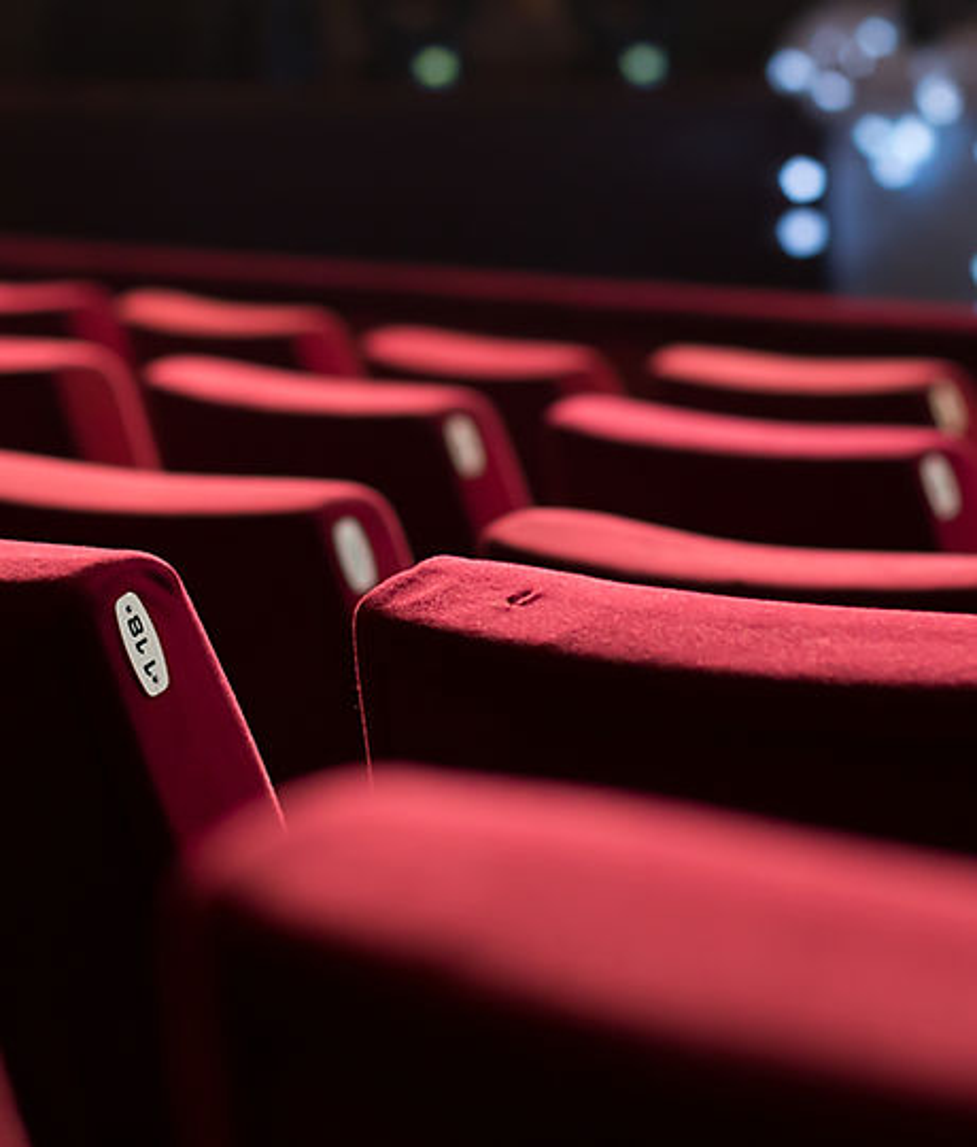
Depth of the white oval tag at (143, 644) from the viewer? about 1.38 m
